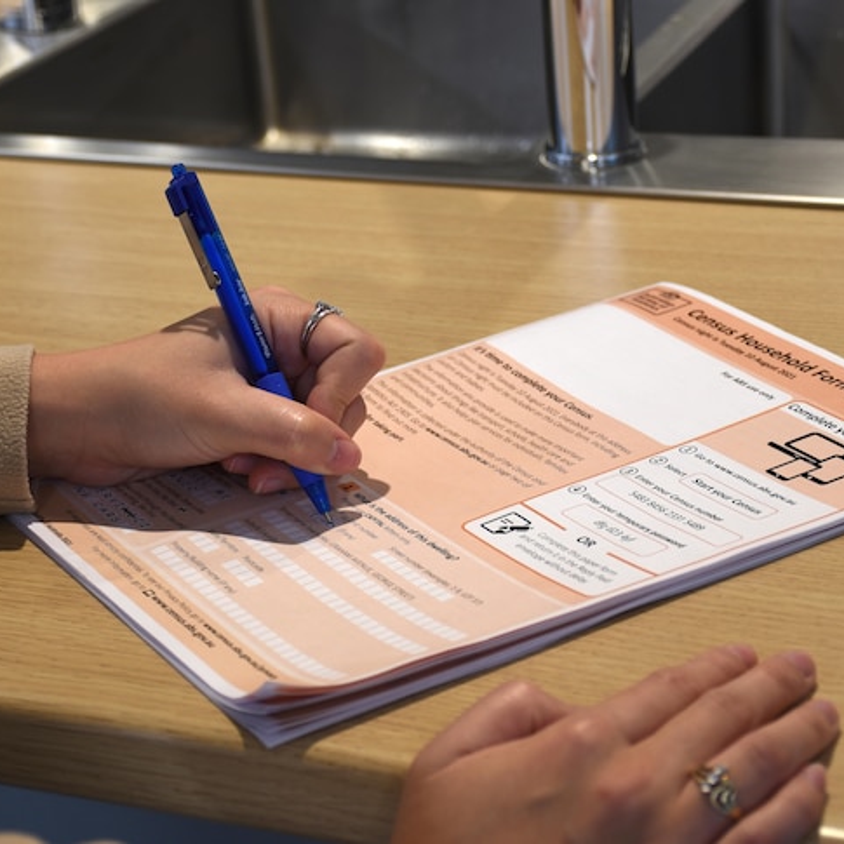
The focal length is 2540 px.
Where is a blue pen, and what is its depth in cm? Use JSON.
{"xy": [234, 303], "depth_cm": 82.6}
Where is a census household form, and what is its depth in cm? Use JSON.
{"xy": [512, 507], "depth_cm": 78.3}
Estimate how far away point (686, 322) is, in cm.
89.0
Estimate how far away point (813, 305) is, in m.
0.90
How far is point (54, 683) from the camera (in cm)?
73.1
